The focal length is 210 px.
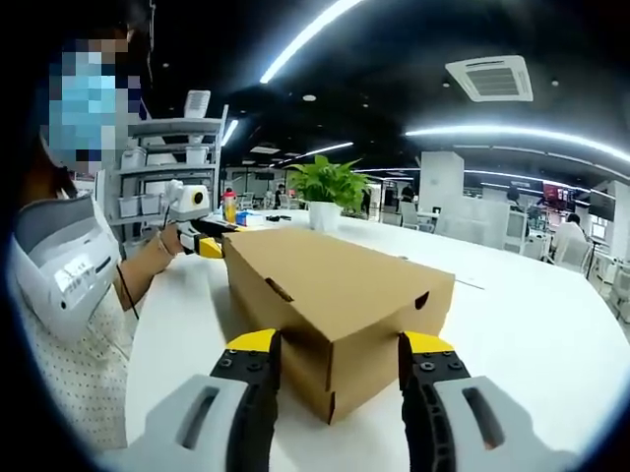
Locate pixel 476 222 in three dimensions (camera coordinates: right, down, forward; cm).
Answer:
(85.2, -10.1, 99.9)

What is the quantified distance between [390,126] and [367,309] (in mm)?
4457

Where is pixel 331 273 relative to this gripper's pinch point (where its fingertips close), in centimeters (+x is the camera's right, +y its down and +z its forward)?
(-1.1, -2.9, 3.0)

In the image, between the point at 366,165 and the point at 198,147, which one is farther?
the point at 366,165

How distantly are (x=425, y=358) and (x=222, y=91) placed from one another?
3.949m

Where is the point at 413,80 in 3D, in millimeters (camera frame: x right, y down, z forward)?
(1111, -2149, 2011)

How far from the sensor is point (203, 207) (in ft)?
1.128

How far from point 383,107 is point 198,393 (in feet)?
12.770

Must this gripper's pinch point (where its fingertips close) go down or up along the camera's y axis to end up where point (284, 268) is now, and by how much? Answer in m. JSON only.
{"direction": "up", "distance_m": 0.032}

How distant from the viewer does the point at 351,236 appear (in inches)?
33.20

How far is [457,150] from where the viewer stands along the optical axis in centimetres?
397.1

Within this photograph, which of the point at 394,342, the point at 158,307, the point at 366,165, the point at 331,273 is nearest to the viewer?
the point at 394,342

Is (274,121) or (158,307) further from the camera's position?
(274,121)

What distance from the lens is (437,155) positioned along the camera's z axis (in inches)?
170.47

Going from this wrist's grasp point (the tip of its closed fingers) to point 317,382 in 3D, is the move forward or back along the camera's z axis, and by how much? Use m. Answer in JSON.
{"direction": "back", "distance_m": 0.024}

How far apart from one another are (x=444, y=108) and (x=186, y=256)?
12.166 ft

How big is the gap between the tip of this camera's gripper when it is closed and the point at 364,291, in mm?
25

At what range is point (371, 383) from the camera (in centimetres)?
12.4

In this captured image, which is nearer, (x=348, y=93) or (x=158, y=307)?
(x=158, y=307)

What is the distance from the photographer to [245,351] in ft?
0.269

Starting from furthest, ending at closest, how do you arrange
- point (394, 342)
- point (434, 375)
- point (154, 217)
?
point (154, 217) → point (394, 342) → point (434, 375)

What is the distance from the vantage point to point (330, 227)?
0.915 m

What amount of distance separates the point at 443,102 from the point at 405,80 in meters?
0.787

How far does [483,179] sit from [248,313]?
21.054 ft

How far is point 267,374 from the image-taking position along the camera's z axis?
2.71 inches

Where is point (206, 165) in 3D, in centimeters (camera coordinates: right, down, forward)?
(-144.0, -85.8, 197.6)

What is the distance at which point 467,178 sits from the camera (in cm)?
480.1
